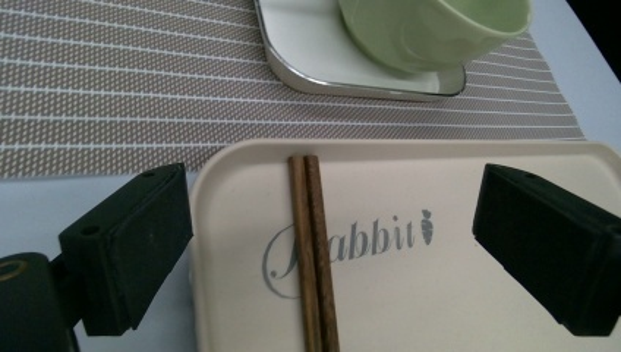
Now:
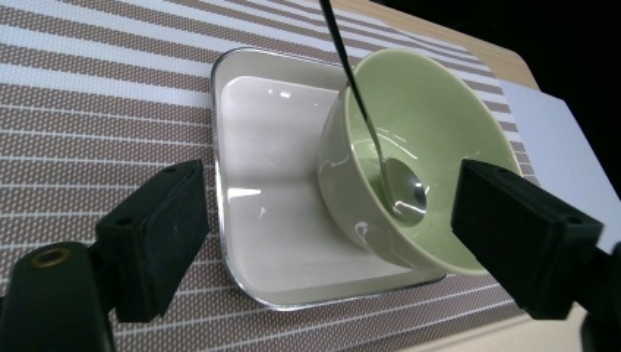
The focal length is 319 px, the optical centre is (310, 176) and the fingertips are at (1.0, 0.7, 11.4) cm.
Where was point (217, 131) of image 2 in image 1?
out of view
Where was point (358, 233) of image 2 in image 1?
[387, 41]
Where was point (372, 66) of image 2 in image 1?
out of view
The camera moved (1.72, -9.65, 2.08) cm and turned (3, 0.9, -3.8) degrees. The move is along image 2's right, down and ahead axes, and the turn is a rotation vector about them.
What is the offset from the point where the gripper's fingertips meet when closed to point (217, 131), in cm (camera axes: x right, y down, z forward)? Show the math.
In image 1: out of view, so can't triangulate
Estimated depth ≈ 16.6 cm
Right of the camera = (x − centre x) × depth ÷ focal length = (217 − 310) × 16.6 ÷ 319 = -4.8 cm
Down from the camera = (y − centre y) × depth ÷ focal length = (131 − 176) × 16.6 ÷ 319 = -2.3 cm
Offset = (right, down, depth) − fingertips = (-4.8, -2.3, 16.6) − (1.0, 0.7, 11.4) = (-5.8, -3.0, 5.2) cm
Would closing now pinch that exact spot? no
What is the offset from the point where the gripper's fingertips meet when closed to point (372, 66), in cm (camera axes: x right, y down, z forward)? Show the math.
In image 1: out of view, so can't triangulate
Estimated depth ≈ 16.6 cm
Right of the camera = (x − centre x) × depth ÷ focal length = (372 − 310) × 16.6 ÷ 319 = 3.2 cm
Down from the camera = (y − centre y) × depth ÷ focal length = (66 − 176) × 16.6 ÷ 319 = -5.7 cm
Offset = (right, down, depth) − fingertips = (3.2, -5.7, 16.6) − (1.0, 0.7, 11.4) = (2.2, -6.4, 5.2) cm
Would closing now pinch that exact spot? no
